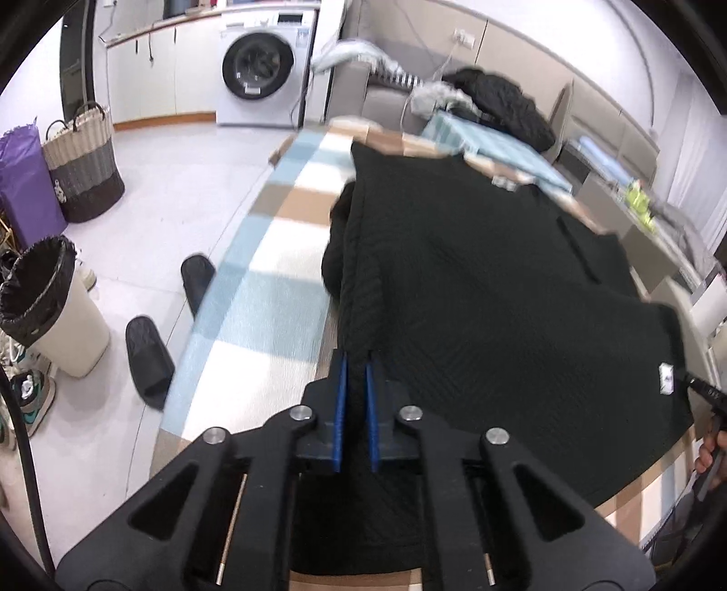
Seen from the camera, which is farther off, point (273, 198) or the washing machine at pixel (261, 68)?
Looks like the washing machine at pixel (261, 68).
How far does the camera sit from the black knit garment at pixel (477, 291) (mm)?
Roughly 220 mm from the viewpoint.
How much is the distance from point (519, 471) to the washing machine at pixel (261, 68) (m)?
The distance is about 2.311 m.
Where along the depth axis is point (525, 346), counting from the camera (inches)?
Approximately 7.4 in.
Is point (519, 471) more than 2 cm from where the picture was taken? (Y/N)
Y.
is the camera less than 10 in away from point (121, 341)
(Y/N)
N.
